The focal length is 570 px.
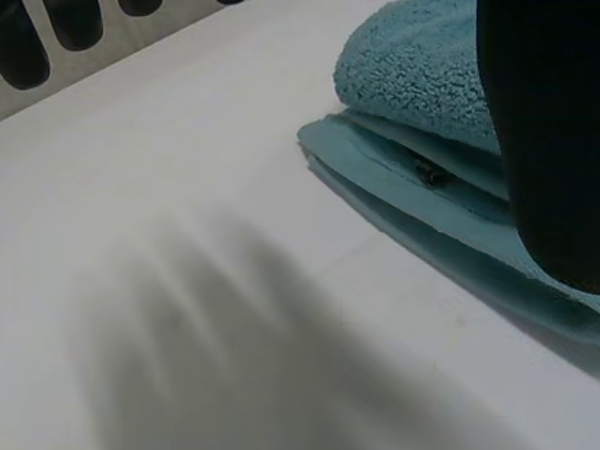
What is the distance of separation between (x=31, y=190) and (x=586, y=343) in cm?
37.4

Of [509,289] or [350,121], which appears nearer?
[509,289]

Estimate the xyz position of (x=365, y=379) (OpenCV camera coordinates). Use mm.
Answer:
(20, 49, 182)

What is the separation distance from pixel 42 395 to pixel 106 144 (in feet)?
0.849

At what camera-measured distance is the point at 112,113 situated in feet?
1.635

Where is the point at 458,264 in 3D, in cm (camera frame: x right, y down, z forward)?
(5.6, 1.4, 20.9)

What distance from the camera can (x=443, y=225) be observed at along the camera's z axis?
212 mm

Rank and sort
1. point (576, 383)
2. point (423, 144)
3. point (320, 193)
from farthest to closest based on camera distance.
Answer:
1. point (320, 193)
2. point (423, 144)
3. point (576, 383)

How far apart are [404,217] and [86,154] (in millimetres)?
291

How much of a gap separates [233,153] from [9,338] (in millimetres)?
164

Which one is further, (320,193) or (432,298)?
(320,193)

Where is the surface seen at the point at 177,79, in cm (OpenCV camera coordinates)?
(-11.3, -13.6, 51.9)

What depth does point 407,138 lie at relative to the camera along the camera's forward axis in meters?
0.238

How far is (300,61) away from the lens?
0.444 meters

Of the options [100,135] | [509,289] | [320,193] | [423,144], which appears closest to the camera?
[509,289]

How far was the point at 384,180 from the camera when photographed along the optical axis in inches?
9.65

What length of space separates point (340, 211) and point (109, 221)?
14.4cm

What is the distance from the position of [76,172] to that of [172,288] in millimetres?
204

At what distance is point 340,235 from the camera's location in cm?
24.6

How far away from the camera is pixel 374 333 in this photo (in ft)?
0.646

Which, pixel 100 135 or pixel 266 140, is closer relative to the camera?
pixel 266 140

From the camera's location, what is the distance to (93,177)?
1.277 ft

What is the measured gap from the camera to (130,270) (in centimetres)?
27.6
